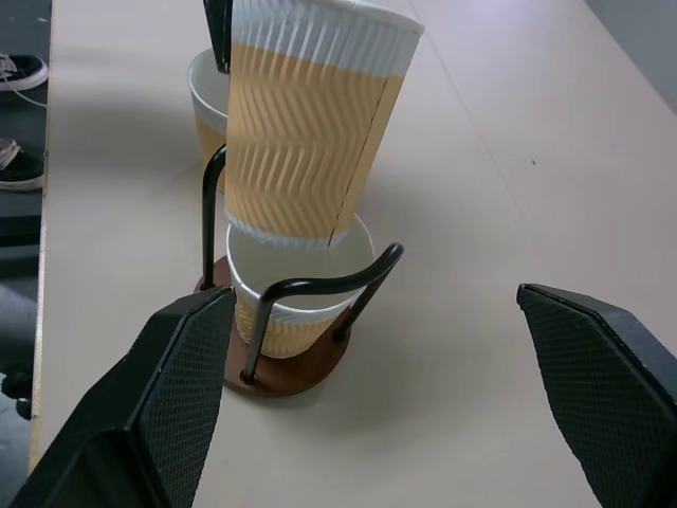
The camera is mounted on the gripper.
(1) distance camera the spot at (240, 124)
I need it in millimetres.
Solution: 145 mm or so.
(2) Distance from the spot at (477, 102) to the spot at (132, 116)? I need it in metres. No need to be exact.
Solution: roughly 0.36 m
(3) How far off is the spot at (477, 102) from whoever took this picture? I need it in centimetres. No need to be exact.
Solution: Roughly 47 cm.
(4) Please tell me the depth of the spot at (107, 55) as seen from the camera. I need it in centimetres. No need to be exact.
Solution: Maybe 35 cm.
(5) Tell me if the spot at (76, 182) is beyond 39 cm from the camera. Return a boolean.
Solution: False
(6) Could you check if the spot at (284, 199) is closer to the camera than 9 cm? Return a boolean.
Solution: False
